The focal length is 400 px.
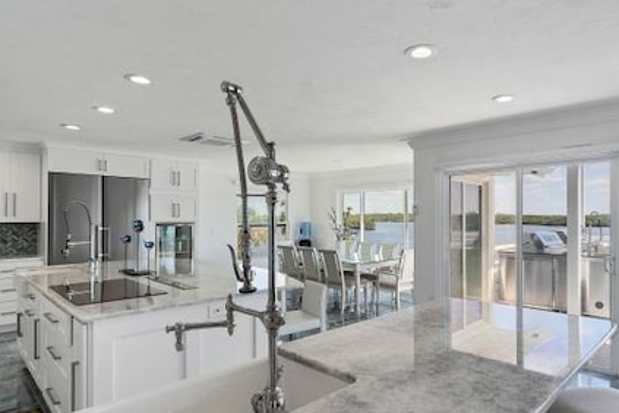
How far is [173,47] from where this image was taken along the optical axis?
88.7 inches

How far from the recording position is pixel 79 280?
316 cm

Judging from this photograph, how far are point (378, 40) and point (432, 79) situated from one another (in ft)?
2.32

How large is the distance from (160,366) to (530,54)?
9.02ft

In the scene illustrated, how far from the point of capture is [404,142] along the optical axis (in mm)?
4768

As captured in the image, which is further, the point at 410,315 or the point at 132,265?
the point at 132,265

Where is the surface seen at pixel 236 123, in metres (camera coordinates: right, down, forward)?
(-0.16, -0.19, 0.95)

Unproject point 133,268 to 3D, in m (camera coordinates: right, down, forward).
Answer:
(-1.53, 0.56, 3.71)

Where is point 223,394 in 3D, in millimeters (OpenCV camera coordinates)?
(-273, 616, 1309)

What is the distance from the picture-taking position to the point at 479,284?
14.4 ft

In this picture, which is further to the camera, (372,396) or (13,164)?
(13,164)

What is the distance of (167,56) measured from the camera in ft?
7.78

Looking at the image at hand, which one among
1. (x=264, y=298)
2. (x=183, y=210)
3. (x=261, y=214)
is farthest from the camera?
(x=261, y=214)

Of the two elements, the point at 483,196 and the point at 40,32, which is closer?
the point at 40,32

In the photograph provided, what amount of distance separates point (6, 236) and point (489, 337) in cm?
597

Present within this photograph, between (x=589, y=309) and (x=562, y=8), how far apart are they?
282 centimetres

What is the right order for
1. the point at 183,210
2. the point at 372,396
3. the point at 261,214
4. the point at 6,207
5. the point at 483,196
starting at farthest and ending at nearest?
the point at 261,214 > the point at 183,210 > the point at 6,207 > the point at 483,196 > the point at 372,396

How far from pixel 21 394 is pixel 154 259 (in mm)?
1388

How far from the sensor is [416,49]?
2124 millimetres

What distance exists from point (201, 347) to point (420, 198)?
291 cm

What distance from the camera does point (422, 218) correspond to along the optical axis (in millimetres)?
4414

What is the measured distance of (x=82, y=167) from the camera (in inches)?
208

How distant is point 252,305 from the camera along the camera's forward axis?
2.70 metres
